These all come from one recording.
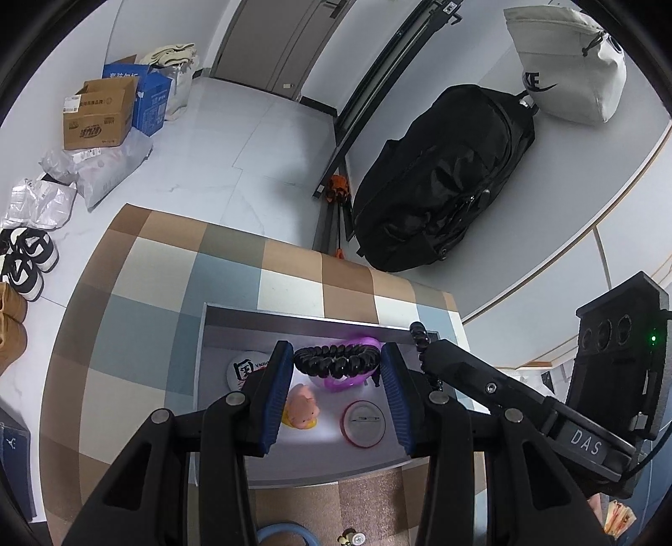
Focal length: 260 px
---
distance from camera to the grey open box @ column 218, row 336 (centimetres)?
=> 16 cm
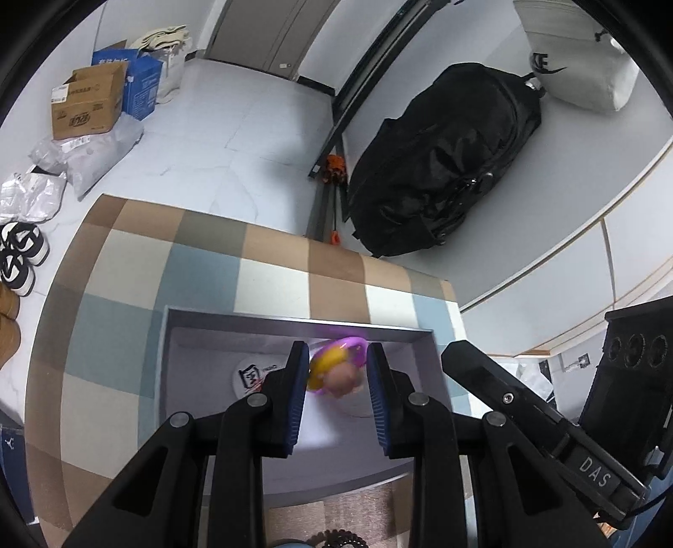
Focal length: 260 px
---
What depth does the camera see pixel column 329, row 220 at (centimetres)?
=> 92 cm
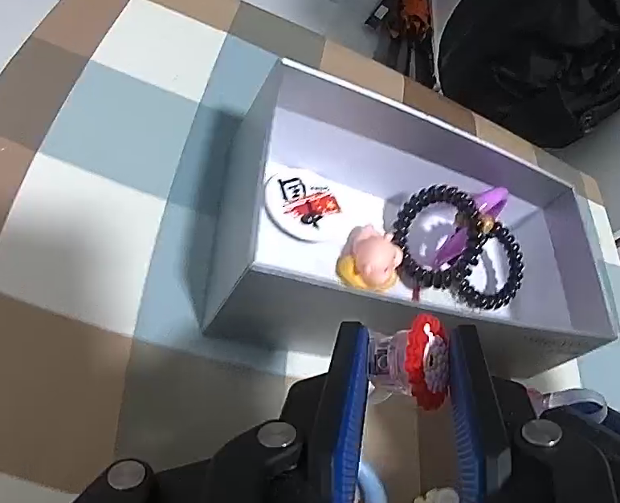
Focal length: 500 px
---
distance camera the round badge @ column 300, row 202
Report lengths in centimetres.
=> 23 cm
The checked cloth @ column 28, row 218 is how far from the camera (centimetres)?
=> 18 cm
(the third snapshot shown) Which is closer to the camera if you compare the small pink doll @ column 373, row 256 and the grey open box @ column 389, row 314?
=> The grey open box
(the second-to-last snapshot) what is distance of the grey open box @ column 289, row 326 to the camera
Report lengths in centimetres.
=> 14 cm
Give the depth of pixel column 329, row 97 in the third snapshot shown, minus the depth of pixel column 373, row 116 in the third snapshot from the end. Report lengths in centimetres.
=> -86 cm
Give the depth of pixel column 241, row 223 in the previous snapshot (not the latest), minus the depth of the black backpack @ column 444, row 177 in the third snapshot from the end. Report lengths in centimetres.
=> -14 cm
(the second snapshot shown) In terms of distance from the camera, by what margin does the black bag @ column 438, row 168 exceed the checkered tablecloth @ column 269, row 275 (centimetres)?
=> 14 cm
